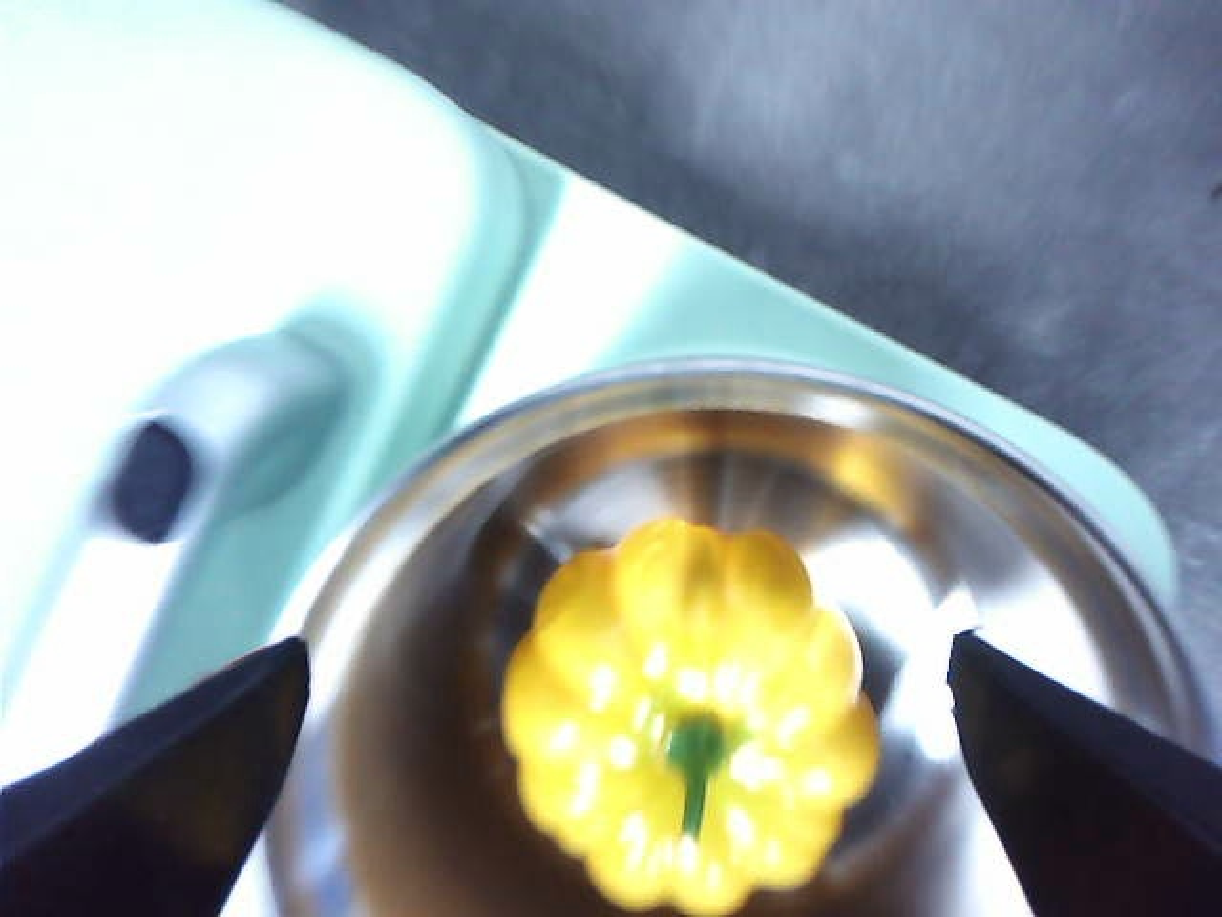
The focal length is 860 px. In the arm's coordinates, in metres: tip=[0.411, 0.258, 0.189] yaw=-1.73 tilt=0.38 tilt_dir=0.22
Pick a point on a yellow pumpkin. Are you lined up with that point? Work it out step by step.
Yellow pumpkin: at (688, 717)
Spot straight below the gripper: (663, 603)
Gap right in the picture ≈ 0.005 m
Gap up in the picture ≈ -0.021 m
Picture right, in the arm's axes = (cos(yaw), sin(yaw)) = (cos(-1.73), sin(-1.73)) = (-0.159, -0.987)
Picture up, in the arm's axes = (-sin(yaw), cos(yaw)) = (0.987, -0.159)
Move = gap right * picture right + gap up * picture up = 0.005 * (-0.159, -0.987) + (-0.021) * (0.987, -0.159) = (-0.022, -0.002) m
Target = tip + move = (0.411, 0.258) + (-0.022, -0.002) = (0.389, 0.256) m
Length of the move = sqrt((-0.022)^2 + (-0.002)^2) = 0.022 m
Lined up (within 0.02 m)? 0.022 >= 0.02, so no
